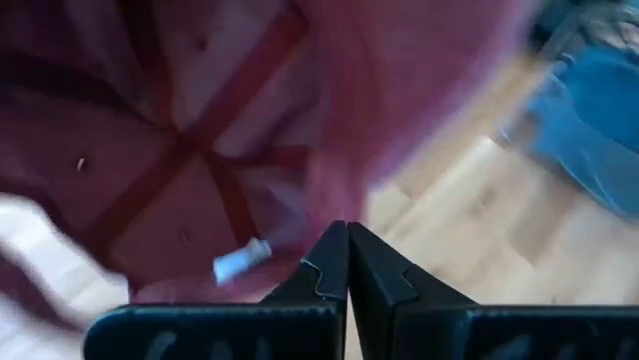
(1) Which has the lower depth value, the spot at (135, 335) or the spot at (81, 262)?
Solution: the spot at (135, 335)
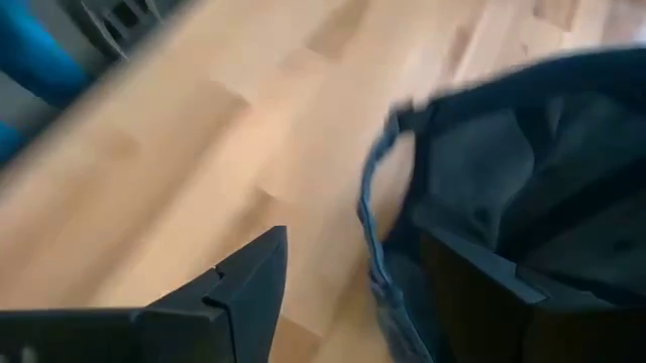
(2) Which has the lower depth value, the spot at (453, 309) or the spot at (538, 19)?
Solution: the spot at (453, 309)
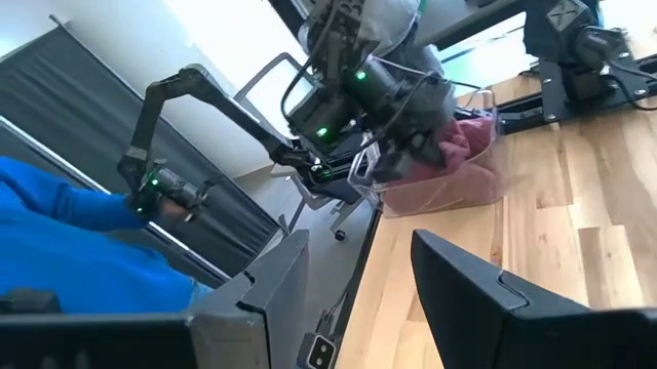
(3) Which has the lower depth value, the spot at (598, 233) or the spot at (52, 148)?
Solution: the spot at (598, 233)
